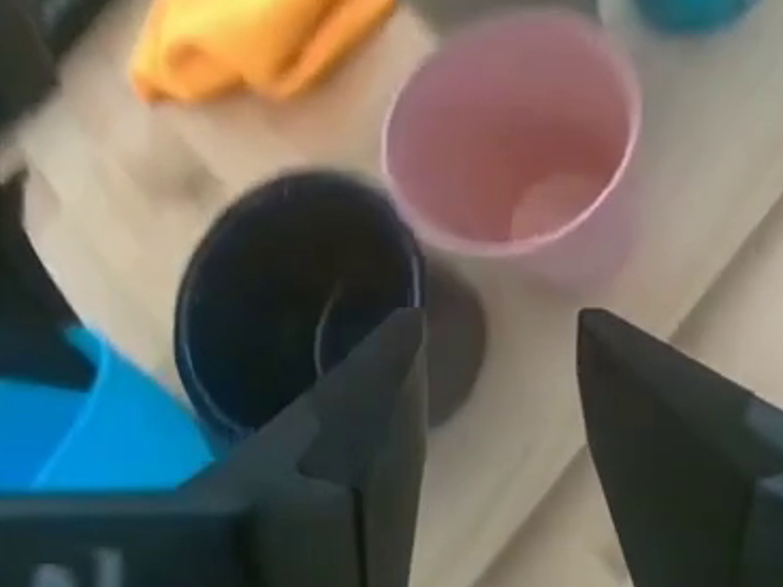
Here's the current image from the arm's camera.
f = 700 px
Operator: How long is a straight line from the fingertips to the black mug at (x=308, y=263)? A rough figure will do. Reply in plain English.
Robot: The straight-line distance between the gripper tips and the black mug at (x=308, y=263) is 8 in.
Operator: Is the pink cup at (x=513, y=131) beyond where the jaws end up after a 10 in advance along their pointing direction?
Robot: No
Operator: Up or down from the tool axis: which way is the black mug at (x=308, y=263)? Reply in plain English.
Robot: For pointing at the black mug at (x=308, y=263), the required vertical shift in the gripper frame is down.
